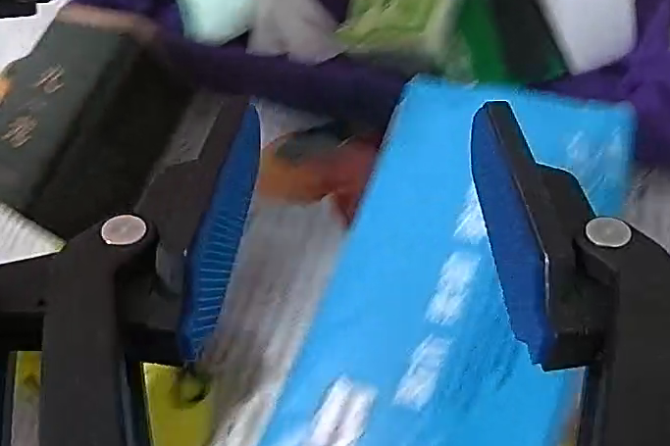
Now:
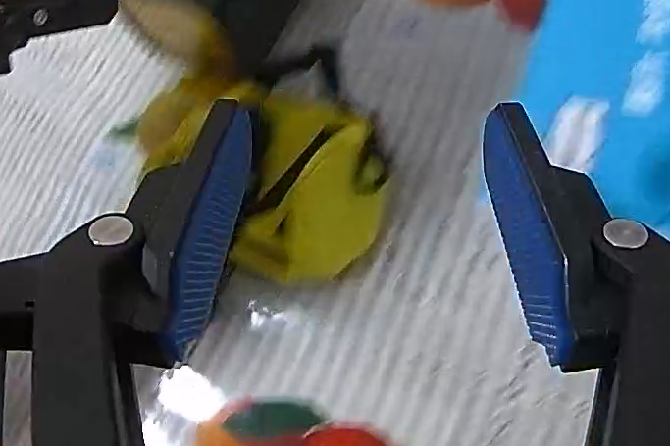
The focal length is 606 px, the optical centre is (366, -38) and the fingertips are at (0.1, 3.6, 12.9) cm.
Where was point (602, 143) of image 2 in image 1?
[364, 432]
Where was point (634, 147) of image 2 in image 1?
[399, 441]
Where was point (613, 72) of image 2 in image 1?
[397, 347]
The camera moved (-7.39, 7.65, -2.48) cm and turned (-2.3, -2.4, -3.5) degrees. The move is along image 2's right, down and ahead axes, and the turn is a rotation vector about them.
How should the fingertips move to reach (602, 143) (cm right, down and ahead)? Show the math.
Same point in image 1: (364, 432)
Lens distortion: too large to triangulate
Depth: about 17.0 cm
Right of the camera: about 7.3 cm
Down from the camera: about 5.6 cm
Offset = (right, down, depth) - fingertips = (7.3, 5.6, 17.0) - (0.1, 3.6, 12.9) = (7.2, 2.0, 4.1) cm
Between the fingers? no
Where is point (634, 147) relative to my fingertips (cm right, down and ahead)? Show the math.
Same point in image 1: (399, 441)
Lens distortion: too large to triangulate
Depth: about 16.5 cm
Right of the camera: about 8.1 cm
Down from the camera: about 5.6 cm
Offset = (right, down, depth) - fingertips = (8.1, 5.6, 16.5) - (0.1, 3.6, 12.9) = (8.0, 2.0, 3.6) cm
Between the fingers? no
